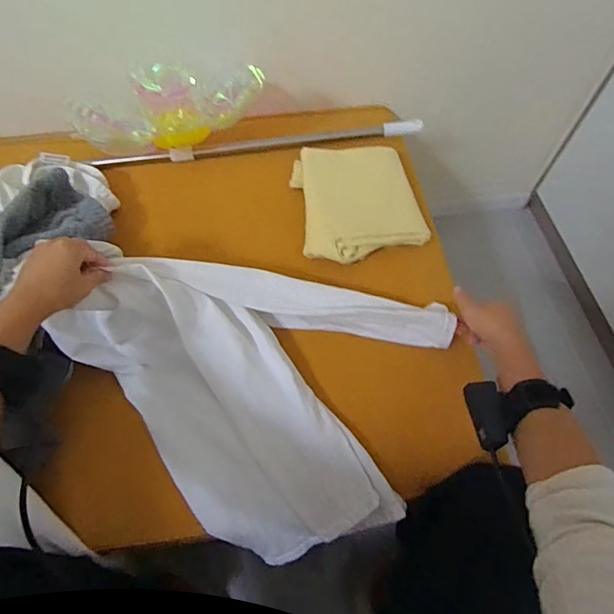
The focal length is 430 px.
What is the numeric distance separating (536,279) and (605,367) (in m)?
0.281

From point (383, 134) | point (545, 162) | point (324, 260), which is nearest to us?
point (324, 260)

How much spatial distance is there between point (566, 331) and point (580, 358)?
0.074 metres

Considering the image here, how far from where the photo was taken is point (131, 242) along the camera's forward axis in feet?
2.329

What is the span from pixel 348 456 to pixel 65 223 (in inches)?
19.60

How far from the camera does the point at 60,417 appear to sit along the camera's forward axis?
0.527 metres

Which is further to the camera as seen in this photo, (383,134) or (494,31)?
(494,31)

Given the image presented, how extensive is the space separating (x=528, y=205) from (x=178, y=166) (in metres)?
0.938

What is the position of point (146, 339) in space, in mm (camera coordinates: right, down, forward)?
(-207, 42, 560)

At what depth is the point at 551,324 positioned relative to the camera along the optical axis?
1.168m

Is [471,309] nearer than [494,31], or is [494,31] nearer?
[471,309]

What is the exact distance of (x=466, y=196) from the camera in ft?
3.976

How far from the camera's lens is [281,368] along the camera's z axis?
570 millimetres

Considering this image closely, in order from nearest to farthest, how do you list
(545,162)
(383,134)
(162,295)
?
1. (162,295)
2. (383,134)
3. (545,162)

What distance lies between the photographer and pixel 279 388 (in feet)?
1.839

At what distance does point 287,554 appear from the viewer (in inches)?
22.85

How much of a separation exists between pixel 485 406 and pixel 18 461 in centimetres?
52.2

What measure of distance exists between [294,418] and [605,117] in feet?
3.288

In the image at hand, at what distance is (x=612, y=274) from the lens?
39.07 inches

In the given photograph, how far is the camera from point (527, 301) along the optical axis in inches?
47.85

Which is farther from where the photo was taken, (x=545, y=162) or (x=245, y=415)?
(x=545, y=162)

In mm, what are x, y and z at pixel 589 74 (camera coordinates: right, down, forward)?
(588, -484, 904)

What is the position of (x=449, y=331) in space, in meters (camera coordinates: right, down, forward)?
(0.200, 0.035, 0.607)
